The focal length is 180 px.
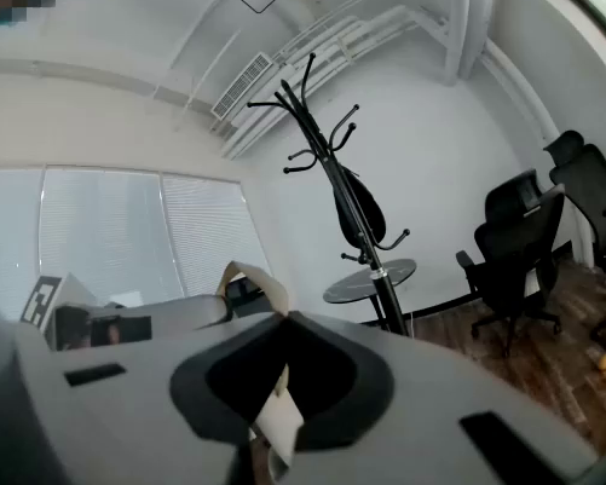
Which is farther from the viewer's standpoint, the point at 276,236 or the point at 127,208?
the point at 276,236

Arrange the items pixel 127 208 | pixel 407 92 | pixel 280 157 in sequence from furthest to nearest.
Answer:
1. pixel 280 157
2. pixel 407 92
3. pixel 127 208

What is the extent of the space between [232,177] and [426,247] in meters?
2.450

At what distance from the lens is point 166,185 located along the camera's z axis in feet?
4.973

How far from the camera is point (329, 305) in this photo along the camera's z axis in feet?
7.159

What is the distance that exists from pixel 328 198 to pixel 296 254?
2.647 ft

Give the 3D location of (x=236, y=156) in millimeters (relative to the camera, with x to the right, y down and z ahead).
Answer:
(-956, -1242, 2353)

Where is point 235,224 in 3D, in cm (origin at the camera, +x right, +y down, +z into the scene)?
(-82.5, -21.4, 212.0)

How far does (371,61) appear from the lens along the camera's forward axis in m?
1.477

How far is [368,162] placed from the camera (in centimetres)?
175.0

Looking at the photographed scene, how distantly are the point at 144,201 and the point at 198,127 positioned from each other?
146.8 centimetres

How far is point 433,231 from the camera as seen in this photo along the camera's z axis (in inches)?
60.26

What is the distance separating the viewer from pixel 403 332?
480mm

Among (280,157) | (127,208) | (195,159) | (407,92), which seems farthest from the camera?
(280,157)

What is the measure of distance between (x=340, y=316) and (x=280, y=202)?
64.13 inches

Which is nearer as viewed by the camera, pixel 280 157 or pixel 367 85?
pixel 367 85

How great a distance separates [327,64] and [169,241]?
2.424 meters

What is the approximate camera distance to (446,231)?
1.468 meters

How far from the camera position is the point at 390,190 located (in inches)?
66.40

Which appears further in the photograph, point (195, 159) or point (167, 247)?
point (195, 159)

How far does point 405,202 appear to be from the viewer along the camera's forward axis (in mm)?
1626

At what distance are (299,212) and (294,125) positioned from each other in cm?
118.7

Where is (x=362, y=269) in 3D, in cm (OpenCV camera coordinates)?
(64.0, 29.2, 195.5)
